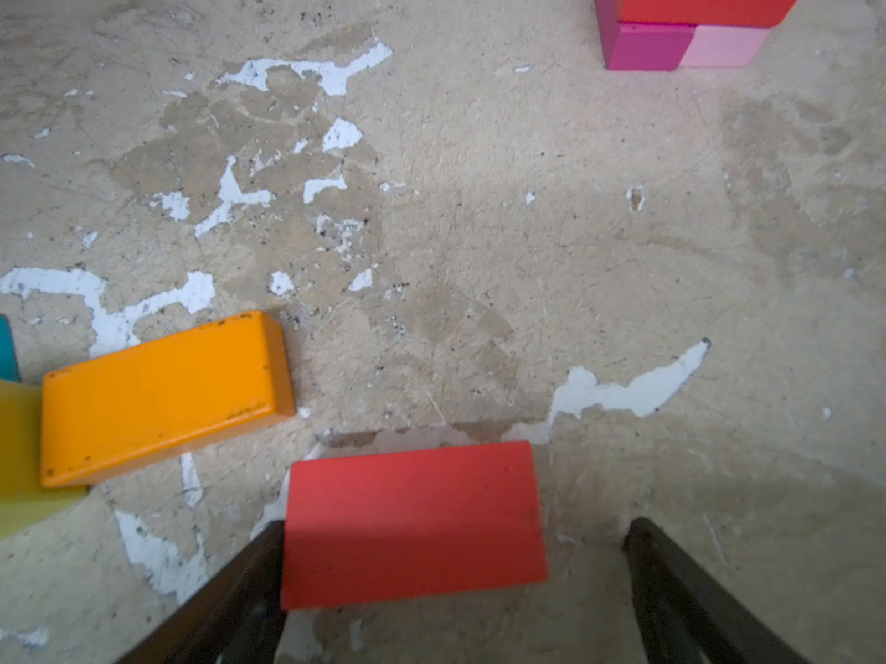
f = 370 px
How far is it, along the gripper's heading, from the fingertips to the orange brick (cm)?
1.6 cm

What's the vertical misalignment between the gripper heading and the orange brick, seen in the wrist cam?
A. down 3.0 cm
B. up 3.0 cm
B.

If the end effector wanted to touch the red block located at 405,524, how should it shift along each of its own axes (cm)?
left 1.1 cm, up 1.2 cm, back 0.4 cm

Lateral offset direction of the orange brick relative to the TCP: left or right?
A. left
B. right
A.

